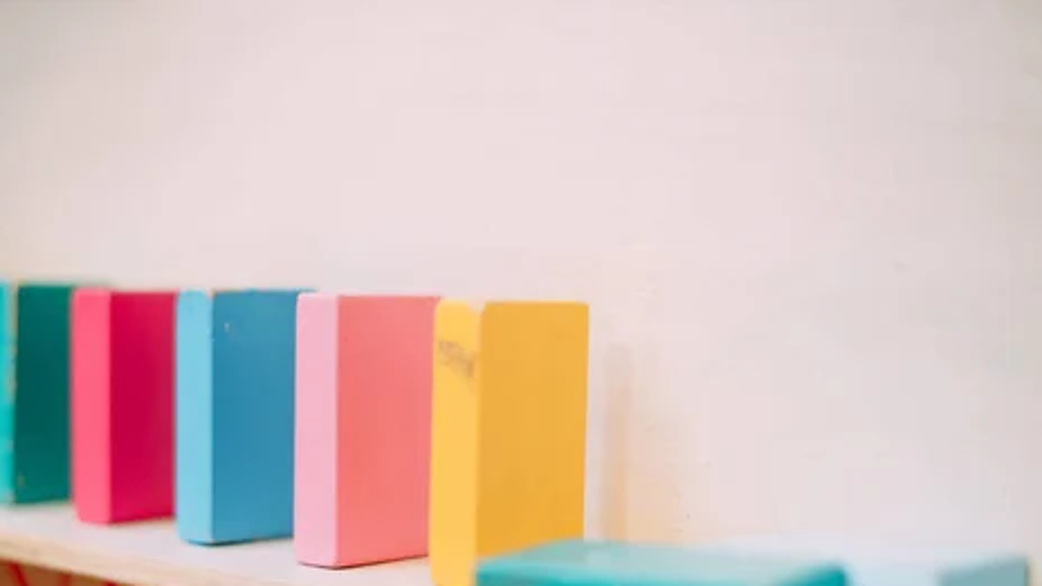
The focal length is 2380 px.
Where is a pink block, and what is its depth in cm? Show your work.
Location: (362, 429)
Opposite edges: (355, 564), (369, 297)
Size in pixels = √((369 - 355)² + (564 - 297)²) = 267 px
Actual size ≈ 7.3 cm
Depth = focal length · actual size / size in pixels = 2380 · 7.3 / 267 = 65.1 cm
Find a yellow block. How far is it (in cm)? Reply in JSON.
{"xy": [506, 432], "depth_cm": 62.0}
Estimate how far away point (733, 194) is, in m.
0.644
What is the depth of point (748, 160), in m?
0.641
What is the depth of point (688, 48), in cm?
65.2
